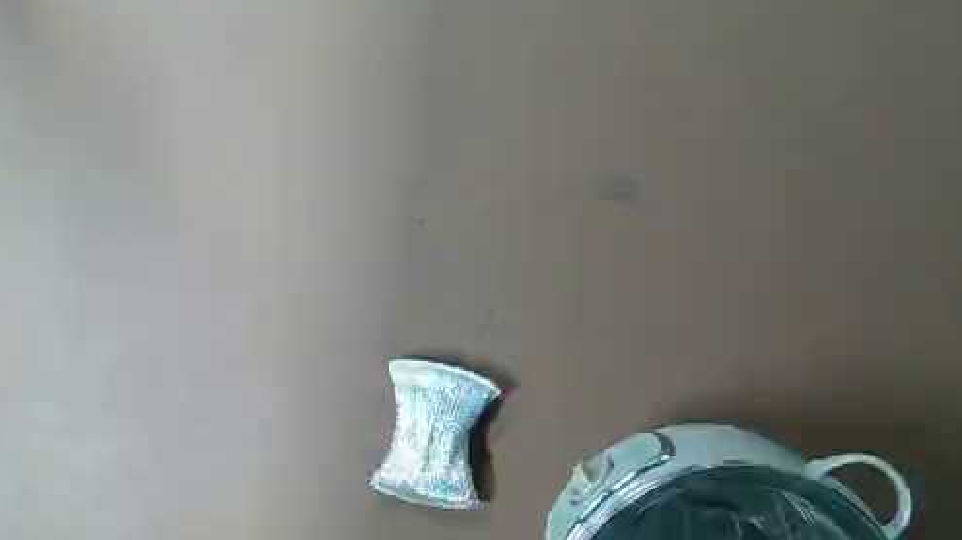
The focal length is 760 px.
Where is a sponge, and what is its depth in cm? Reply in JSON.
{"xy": [432, 434], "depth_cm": 62.3}
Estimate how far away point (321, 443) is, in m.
0.640
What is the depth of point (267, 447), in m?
0.642
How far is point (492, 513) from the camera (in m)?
0.638
